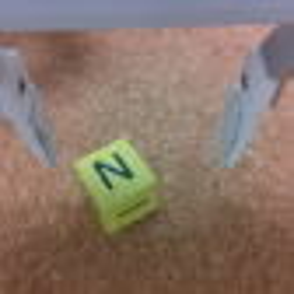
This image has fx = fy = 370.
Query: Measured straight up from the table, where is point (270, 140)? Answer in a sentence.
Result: Its height is 0.0 cm.
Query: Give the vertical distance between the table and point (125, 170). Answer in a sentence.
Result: Its height is 3.4 cm.
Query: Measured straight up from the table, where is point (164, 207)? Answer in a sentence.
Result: It's 0.0 cm up.
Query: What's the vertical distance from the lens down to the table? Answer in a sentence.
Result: It's 20.7 cm up.
